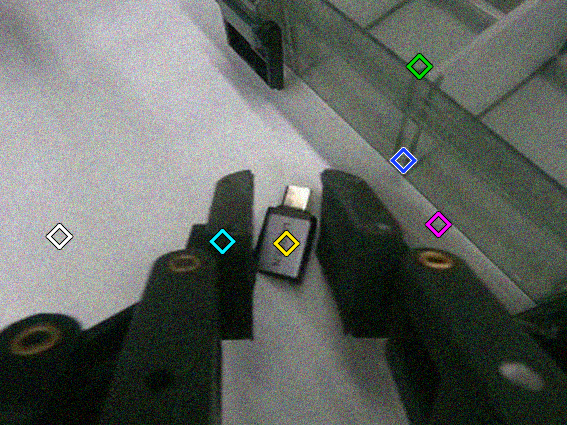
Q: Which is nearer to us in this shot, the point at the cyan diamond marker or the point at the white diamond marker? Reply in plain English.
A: The point at the cyan diamond marker is closer.
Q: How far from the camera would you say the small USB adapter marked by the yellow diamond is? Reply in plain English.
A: I'd say 10.2 centimetres.
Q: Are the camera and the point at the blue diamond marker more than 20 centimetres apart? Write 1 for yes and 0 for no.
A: 0
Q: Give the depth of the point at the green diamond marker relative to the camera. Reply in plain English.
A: Maybe 12.6 centimetres.
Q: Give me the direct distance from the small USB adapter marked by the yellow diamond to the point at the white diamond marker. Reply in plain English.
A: Roughly 7.5 centimetres.
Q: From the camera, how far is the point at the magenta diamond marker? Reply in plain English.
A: Roughly 10.7 centimetres from the viewpoint.
